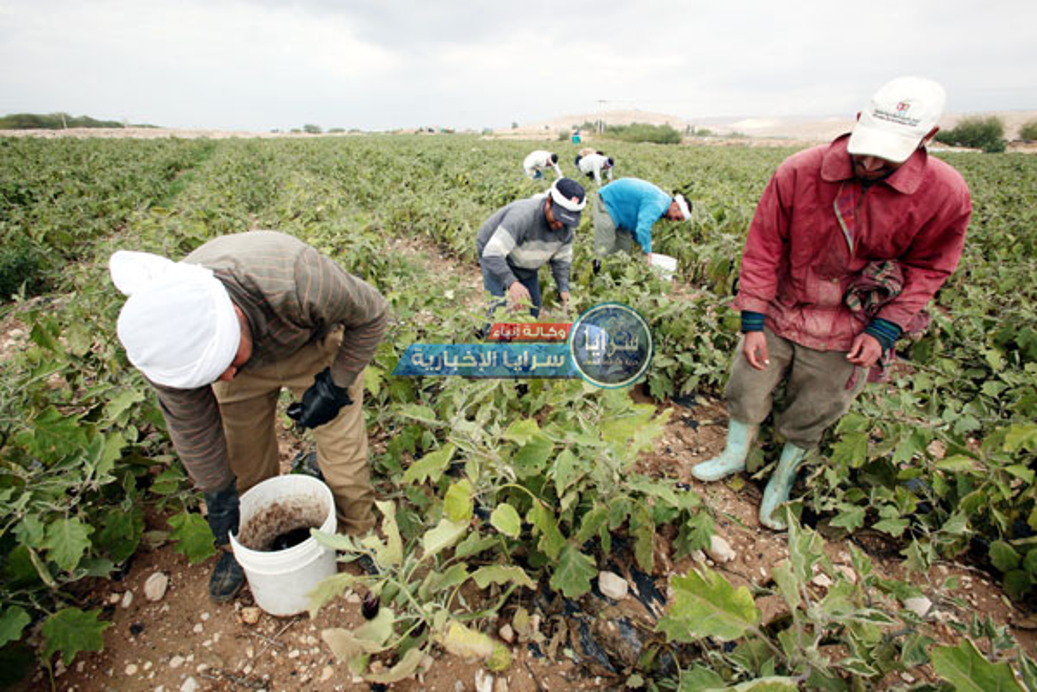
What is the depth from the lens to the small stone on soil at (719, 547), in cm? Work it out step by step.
Edges: (719, 534), (719, 563)
Physical size across the line of sight ≈ 12.7 cm
Apparent size = 563 - 534 = 29 px
Focal length ≈ 470 px
Distance from the camera = focal length · physical size / apparent size = 470 · 12.7 / 29 = 205.8 cm
